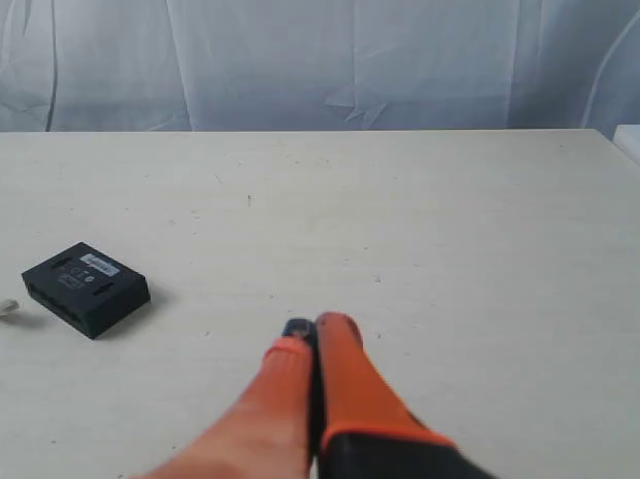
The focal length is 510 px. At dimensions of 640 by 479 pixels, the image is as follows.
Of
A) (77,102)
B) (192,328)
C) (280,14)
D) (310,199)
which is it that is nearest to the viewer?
(192,328)

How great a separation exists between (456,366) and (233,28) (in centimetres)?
53.5

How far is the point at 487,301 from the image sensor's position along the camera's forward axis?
1.317 ft

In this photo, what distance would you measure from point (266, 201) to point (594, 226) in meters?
0.319

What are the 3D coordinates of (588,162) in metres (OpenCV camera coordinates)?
(0.313, -0.090, 0.593)

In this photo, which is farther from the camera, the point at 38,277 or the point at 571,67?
the point at 571,67

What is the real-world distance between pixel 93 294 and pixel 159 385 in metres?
0.088

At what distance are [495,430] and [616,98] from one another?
1.990 ft

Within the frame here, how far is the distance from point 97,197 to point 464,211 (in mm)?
378

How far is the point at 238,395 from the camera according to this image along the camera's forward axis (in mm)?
332

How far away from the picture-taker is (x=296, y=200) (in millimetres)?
528

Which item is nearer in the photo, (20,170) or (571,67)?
(20,170)

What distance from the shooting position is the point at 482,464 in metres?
0.294

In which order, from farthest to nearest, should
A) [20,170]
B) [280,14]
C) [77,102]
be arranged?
[77,102], [280,14], [20,170]

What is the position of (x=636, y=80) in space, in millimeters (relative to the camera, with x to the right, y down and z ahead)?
(440, -221, 704)

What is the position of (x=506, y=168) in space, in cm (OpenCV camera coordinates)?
(21.4, -8.2, 58.2)

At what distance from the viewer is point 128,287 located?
0.381m

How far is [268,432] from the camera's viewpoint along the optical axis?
7.2 cm

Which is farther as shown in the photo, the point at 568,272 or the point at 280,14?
the point at 280,14

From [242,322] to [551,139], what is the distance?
1.565 feet

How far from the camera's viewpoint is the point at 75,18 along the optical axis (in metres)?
0.678

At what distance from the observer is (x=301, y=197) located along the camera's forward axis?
1.744ft

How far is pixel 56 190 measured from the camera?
54.7 centimetres
